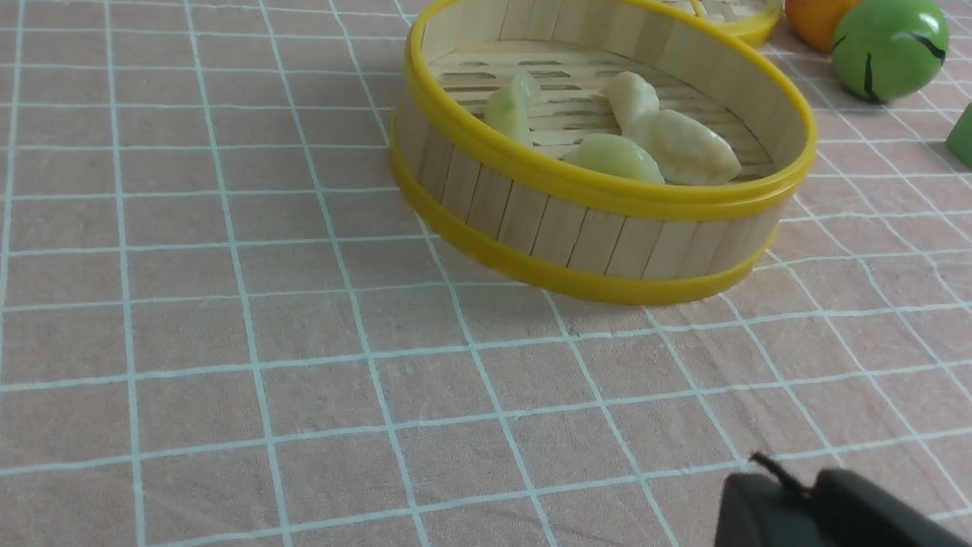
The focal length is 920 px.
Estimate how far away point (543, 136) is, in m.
0.501
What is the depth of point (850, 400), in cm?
45.0
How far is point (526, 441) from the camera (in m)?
0.382
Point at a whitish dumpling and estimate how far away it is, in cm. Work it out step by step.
Position in the image: (607, 153)
Endpoints: (578, 146), (657, 166)
Span in the image = sqrt((657 - 578)^2 + (166 - 146)^2) = 81 px
Physical span: about 4.1 cm
Depth = focal length * physical span / span in the image = 920 * 4.1 / 81 = 46.6 cm
